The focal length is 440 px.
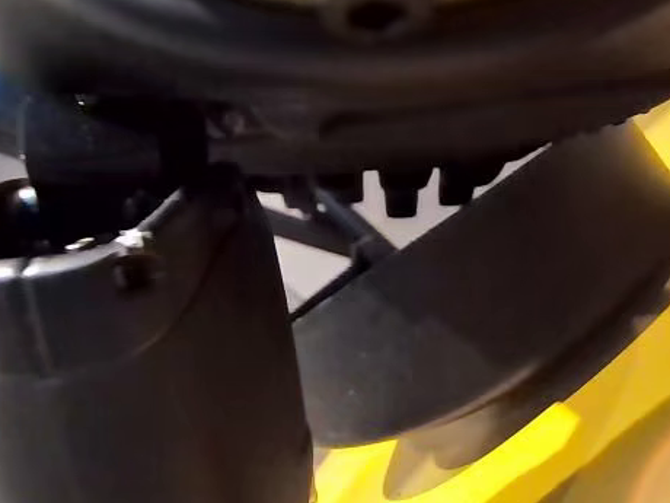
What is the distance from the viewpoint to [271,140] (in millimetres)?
66

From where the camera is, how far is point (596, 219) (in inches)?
4.14

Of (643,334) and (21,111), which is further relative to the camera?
(643,334)

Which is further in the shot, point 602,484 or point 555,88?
point 602,484

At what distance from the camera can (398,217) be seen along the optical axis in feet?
0.38

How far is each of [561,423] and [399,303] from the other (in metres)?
0.05

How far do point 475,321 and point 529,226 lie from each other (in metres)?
0.03

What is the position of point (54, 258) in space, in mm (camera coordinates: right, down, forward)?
(-30, 1, 47)

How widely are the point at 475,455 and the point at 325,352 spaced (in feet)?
0.18

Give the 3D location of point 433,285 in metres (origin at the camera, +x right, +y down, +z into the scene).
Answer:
(0.023, 0.008, 0.106)

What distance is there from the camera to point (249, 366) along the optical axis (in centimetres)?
6.5

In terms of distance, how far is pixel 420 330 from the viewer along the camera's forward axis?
0.358ft

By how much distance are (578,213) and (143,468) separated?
101 mm

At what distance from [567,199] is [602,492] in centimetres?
7.0

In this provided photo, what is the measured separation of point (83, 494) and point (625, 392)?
11.5cm

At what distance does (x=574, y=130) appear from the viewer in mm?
65

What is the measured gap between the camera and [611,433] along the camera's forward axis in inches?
4.25

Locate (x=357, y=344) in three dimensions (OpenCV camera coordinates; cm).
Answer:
(0.6, 2.4, 11.4)

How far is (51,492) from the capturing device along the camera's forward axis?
0.172 feet

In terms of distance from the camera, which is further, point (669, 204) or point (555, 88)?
point (669, 204)

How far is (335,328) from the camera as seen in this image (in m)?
0.11
